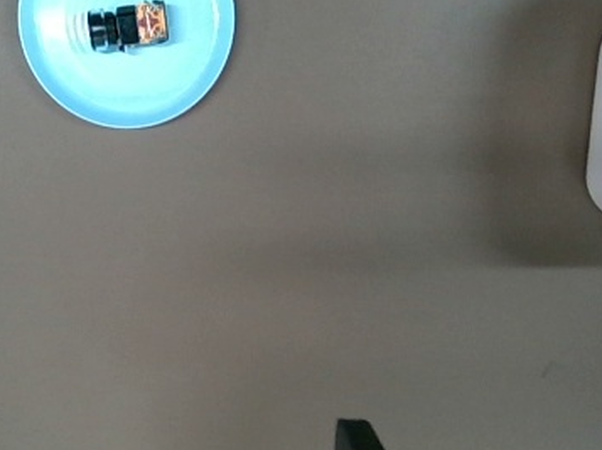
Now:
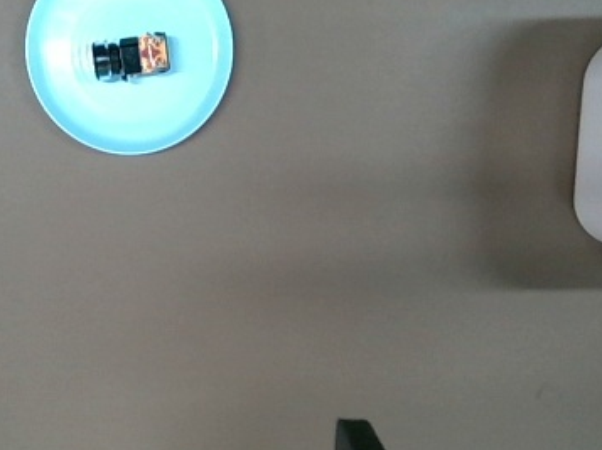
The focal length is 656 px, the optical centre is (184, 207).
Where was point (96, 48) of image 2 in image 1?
[92, 17]
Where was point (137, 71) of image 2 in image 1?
[135, 41]
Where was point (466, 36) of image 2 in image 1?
[478, 3]
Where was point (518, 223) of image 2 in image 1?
[528, 199]
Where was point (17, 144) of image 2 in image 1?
[11, 117]
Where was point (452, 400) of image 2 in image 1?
[457, 379]
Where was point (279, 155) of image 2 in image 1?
[281, 129]
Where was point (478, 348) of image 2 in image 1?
[484, 326]
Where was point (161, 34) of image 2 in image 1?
[159, 2]
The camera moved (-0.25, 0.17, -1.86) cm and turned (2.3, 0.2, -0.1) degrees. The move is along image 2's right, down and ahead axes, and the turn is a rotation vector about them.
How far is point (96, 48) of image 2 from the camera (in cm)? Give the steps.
In image 1: (92, 17)
Lens distortion: small
Corrected for the turn = (92, 17) rotated by (-2.3, -0.2, 0.1) degrees = (91, 45)
Shift in x = 91 - 96 = -5 px, too small to triangulate
Depth by eye ~ 57.8 cm
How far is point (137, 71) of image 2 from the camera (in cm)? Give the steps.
In image 1: (135, 41)
Lens distortion: small
Corrected for the turn = (135, 41) rotated by (-2.3, -0.2, 0.1) degrees = (133, 69)
Shift in x = 133 - 137 = -4 px, too small to triangulate
Depth by eye ~ 58.2 cm
